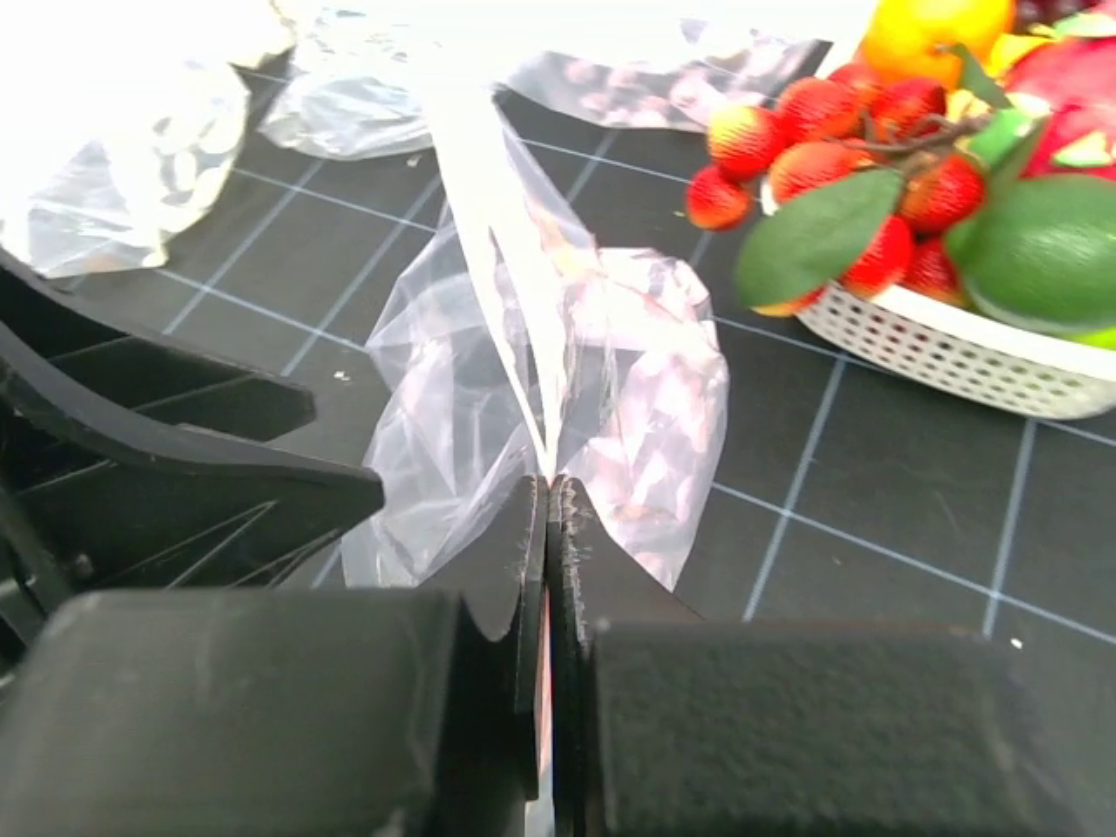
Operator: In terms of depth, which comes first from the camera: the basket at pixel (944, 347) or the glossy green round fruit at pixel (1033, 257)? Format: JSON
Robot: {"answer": "glossy green round fruit"}
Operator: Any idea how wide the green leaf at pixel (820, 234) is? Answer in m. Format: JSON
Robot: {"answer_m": 0.038}
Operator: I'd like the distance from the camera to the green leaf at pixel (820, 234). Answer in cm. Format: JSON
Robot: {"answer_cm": 29.4}
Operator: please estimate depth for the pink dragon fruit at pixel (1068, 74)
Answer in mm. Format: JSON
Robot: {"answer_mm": 300}
